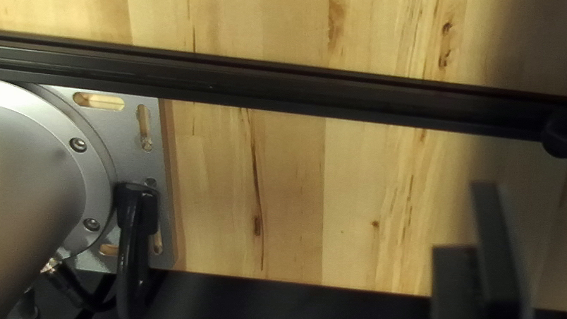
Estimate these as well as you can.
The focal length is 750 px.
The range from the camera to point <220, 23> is 0.416 m.
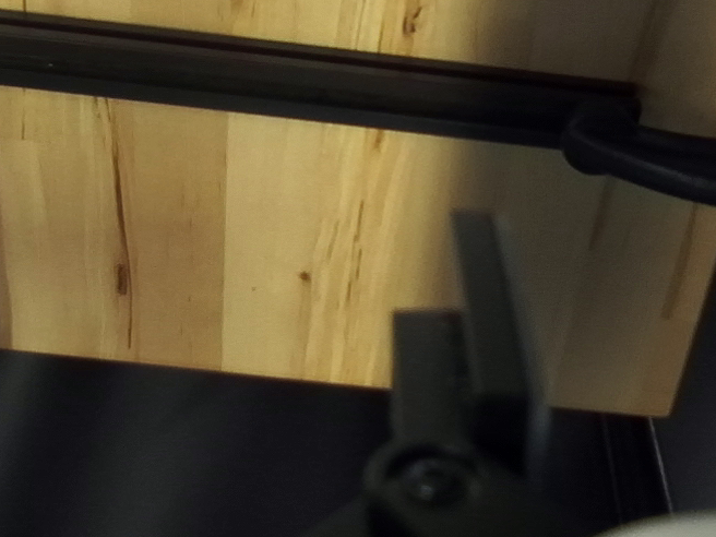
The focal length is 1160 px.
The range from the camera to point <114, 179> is 0.443 m.
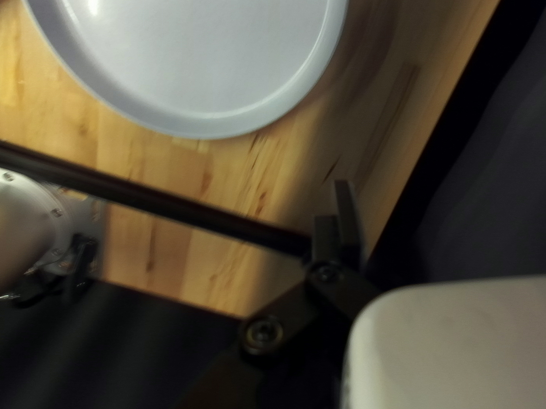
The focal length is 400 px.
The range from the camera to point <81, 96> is 0.384 m.
